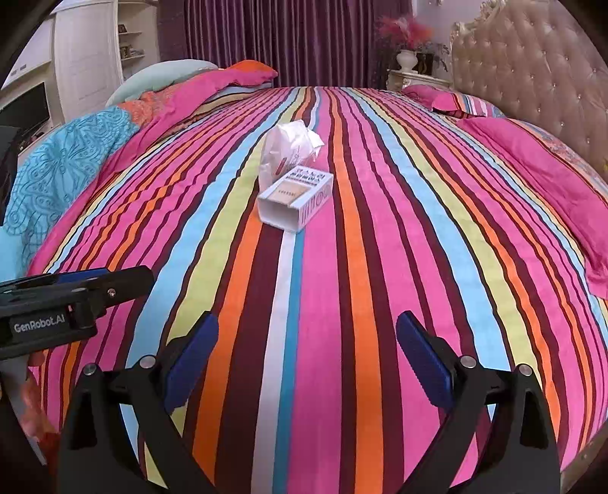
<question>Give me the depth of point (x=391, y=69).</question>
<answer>roughly 1427 mm</answer>
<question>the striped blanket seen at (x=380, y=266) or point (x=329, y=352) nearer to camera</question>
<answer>point (x=329, y=352)</answer>
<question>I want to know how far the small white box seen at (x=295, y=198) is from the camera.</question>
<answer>roughly 212 mm</answer>
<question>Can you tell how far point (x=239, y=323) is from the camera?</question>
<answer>roughly 158 mm</answer>
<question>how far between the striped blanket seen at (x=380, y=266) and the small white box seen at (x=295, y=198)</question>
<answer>roughly 98 mm</answer>
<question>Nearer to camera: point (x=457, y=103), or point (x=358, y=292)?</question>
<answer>point (x=358, y=292)</answer>
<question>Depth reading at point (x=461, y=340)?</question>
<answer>roughly 137 mm</answer>
